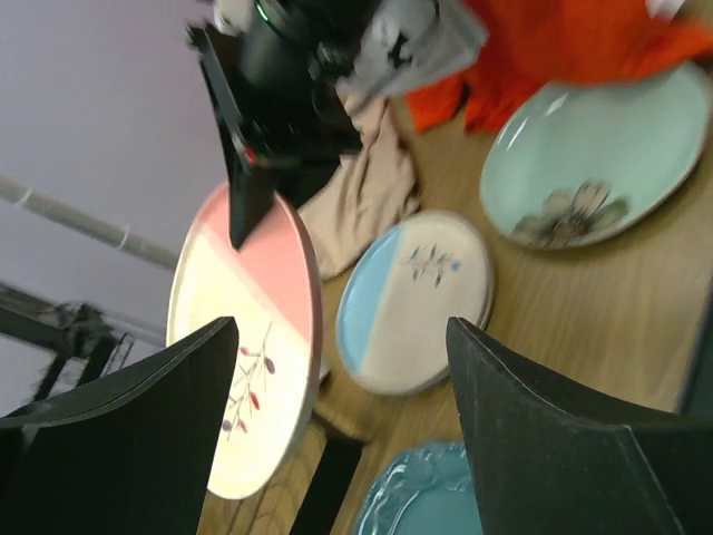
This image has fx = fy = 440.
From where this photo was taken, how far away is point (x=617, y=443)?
From the viewpoint of this photo, point (x=617, y=443) is 0.051 meters away.
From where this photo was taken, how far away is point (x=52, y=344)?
From the viewpoint of this photo, point (x=52, y=344) is 0.422 meters away.
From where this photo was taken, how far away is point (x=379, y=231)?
From the viewpoint of this photo, point (x=379, y=231) is 0.564 meters away.
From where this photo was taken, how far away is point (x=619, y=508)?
From the viewpoint of this photo, point (x=619, y=508) is 0.056 meters away.
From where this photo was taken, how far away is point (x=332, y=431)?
From the viewpoint of this photo, point (x=332, y=431) is 0.433 meters away.
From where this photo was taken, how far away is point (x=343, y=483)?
From the viewpoint of this photo, point (x=343, y=483) is 0.422 meters away.
